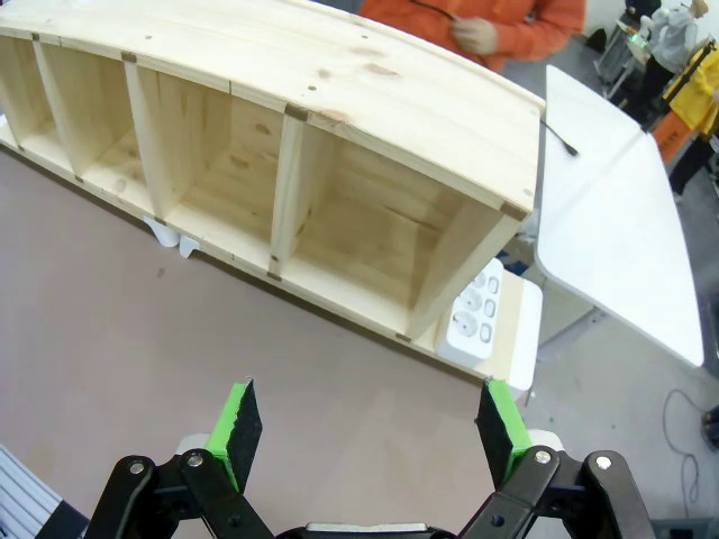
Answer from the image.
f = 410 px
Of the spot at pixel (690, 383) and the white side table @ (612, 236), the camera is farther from the spot at pixel (690, 383).
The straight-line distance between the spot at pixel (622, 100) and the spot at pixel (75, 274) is 474.9 centimetres.
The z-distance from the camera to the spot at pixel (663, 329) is 80.0 centimetres.
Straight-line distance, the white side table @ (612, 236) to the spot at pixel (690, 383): 191.9 centimetres.
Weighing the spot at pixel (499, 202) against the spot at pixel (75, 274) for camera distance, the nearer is the spot at pixel (499, 202).
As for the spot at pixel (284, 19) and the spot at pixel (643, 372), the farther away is the spot at pixel (643, 372).
